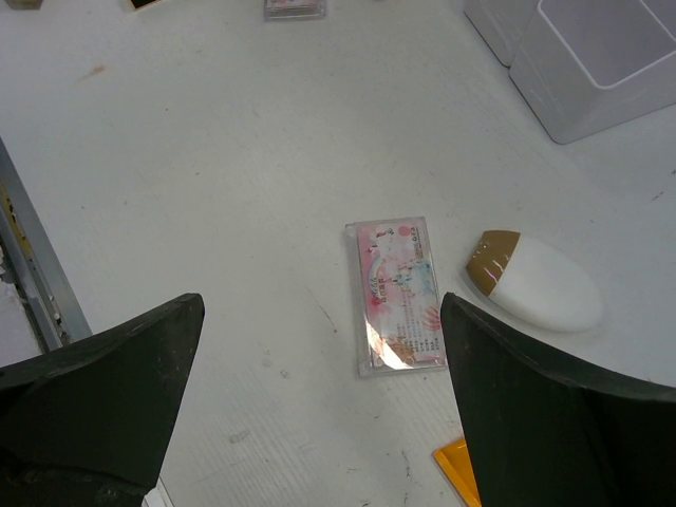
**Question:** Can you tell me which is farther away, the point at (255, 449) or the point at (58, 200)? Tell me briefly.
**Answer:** The point at (58, 200) is further away.

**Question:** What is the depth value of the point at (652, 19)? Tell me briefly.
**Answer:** The depth is 285 millimeters.

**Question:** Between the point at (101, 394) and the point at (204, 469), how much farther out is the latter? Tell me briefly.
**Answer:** About 191 millimeters further away.

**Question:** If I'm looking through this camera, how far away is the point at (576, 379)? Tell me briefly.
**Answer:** About 76 millimeters.

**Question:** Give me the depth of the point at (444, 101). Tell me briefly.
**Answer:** That's 379 millimeters.

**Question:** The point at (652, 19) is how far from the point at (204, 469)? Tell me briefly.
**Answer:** About 438 millimeters, straight-line.

